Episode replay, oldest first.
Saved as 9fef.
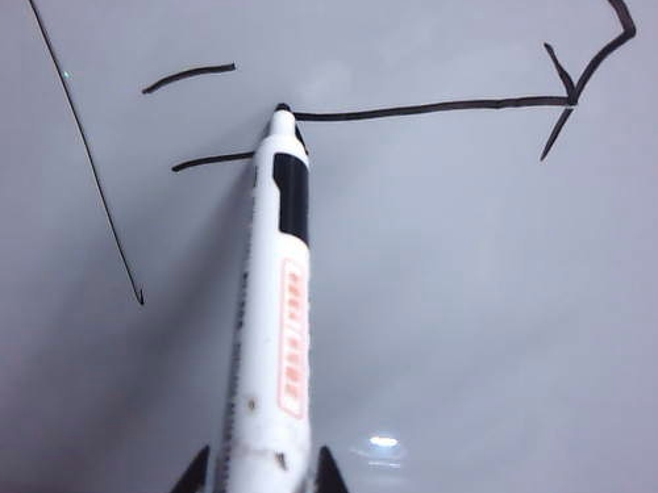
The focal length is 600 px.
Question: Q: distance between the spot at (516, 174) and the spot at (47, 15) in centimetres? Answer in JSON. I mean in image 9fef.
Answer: {"value_cm": 14.3}

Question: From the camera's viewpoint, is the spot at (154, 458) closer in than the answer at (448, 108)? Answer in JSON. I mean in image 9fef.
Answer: {"value": false}

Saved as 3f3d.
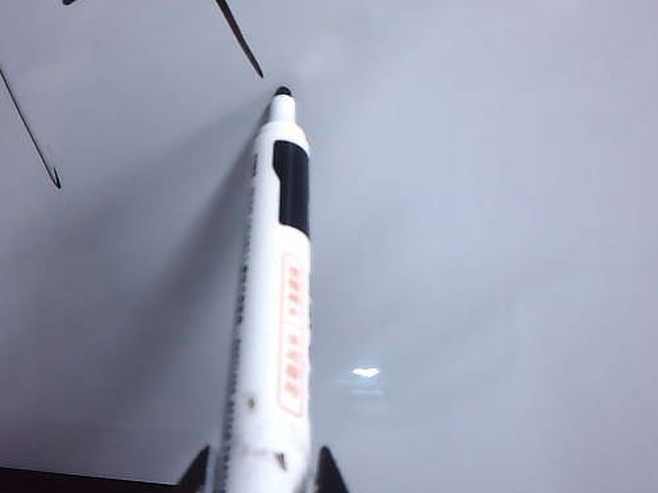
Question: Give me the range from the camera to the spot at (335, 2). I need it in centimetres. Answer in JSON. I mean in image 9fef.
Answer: {"value_cm": 15.1}

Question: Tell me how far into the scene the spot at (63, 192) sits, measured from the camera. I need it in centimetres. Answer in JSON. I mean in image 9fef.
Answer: {"value_cm": 21.5}

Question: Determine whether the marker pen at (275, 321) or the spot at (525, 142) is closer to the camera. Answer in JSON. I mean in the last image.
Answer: {"value": "marker pen at (275, 321)"}

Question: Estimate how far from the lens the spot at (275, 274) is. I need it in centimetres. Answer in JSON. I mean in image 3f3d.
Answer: {"value_cm": 11.8}

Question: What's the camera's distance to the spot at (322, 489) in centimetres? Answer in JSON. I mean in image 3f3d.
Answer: {"value_cm": 8.6}

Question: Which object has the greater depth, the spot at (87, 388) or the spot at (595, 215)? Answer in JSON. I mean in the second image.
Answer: {"value": "spot at (87, 388)"}

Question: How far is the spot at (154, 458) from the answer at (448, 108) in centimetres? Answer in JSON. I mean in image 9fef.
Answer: {"value_cm": 25.2}

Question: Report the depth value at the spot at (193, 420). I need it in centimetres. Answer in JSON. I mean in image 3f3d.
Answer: {"value_cm": 31.6}

